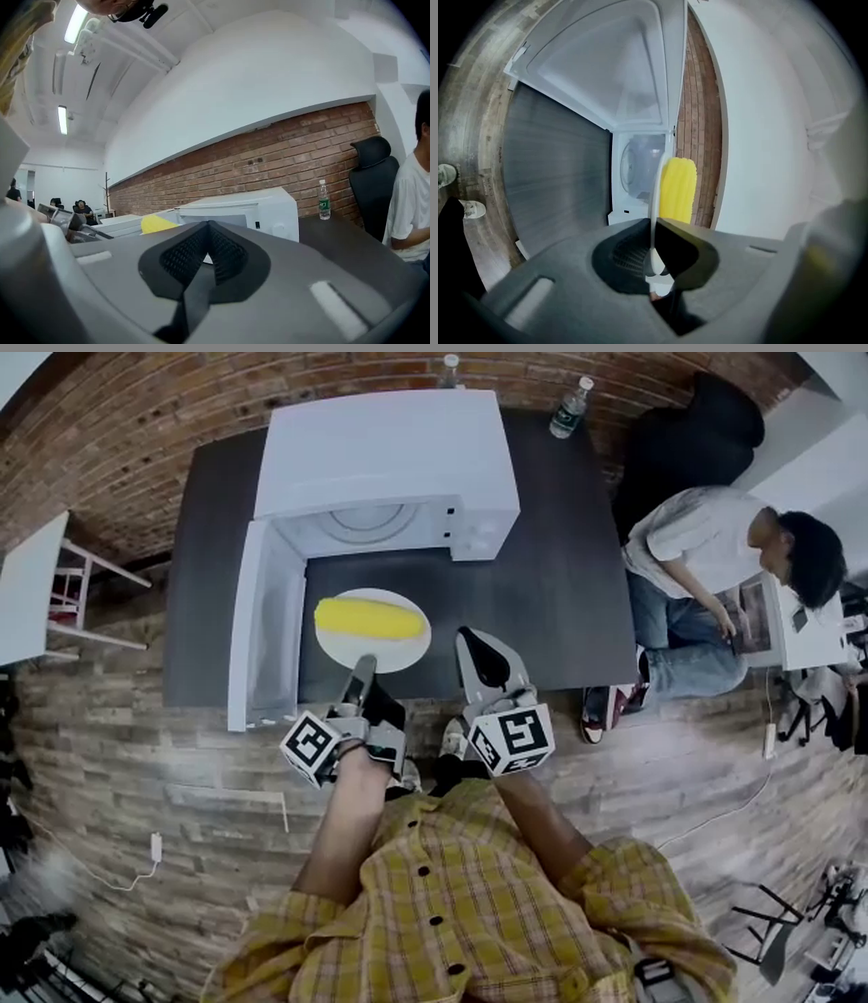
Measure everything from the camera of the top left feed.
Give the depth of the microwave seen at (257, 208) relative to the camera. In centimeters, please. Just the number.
29
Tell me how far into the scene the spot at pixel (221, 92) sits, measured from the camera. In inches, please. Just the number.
30
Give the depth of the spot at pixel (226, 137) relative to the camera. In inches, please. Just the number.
32
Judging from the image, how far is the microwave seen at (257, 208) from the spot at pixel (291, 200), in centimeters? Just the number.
9
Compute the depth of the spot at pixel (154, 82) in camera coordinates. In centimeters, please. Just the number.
132
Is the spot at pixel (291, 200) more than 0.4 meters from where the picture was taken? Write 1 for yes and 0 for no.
0
